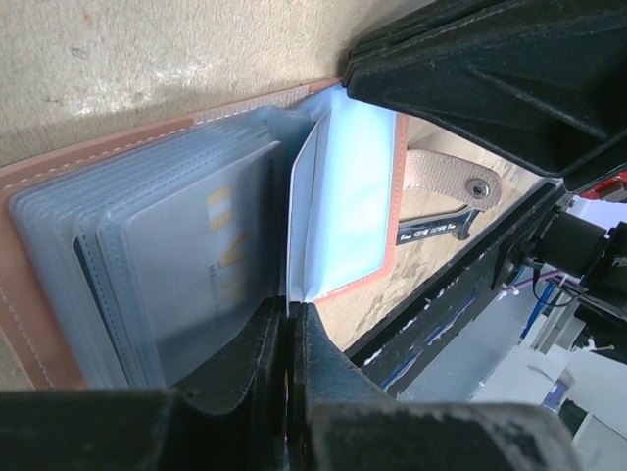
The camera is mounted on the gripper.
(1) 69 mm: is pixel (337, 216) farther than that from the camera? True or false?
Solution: true
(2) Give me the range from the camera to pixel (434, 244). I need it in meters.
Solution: 0.300 m
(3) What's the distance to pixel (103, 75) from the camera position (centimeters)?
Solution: 9.3 cm
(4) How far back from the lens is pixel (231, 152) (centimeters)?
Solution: 11.1 cm
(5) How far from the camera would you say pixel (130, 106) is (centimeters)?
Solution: 10.1 cm
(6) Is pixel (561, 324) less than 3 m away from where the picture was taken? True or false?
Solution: true
